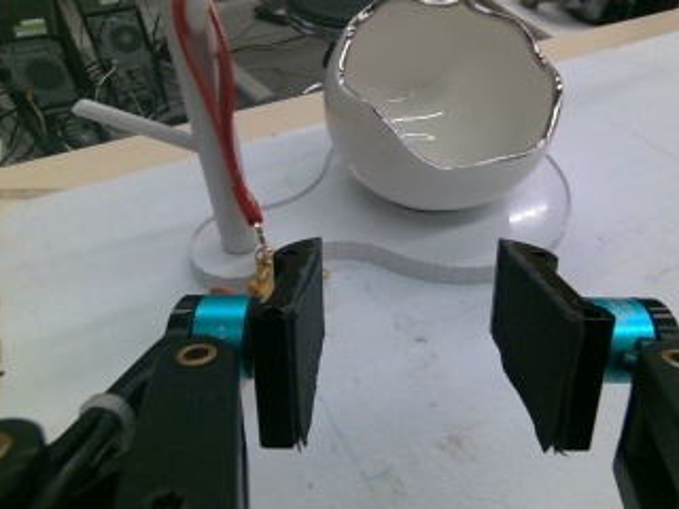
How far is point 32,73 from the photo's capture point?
1.230 m

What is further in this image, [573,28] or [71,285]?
[573,28]

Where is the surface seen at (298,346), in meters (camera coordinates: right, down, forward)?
(-0.007, 0.015, 0.077)

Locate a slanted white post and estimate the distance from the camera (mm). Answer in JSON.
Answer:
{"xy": [211, 160], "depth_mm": 218}

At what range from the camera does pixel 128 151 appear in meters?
0.381

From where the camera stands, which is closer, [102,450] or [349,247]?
[102,450]

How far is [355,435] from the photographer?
20.5 centimetres

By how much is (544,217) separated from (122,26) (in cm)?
152.6

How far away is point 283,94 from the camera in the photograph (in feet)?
5.538

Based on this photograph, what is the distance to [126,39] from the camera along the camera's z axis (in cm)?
143.6

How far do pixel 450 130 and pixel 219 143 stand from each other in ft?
0.552

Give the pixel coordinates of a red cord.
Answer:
(225,128)

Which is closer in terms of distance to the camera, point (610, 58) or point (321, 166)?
point (321, 166)

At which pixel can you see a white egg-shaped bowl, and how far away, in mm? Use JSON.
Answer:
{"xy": [453, 104], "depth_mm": 310}

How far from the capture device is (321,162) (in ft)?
1.074

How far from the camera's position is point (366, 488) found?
189 mm

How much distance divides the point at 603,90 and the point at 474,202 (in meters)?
0.284

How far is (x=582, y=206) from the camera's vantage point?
31.4 cm

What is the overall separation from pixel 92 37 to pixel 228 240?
1.468 meters

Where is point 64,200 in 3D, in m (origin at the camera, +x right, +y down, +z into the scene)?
(-0.183, -0.036, 0.314)
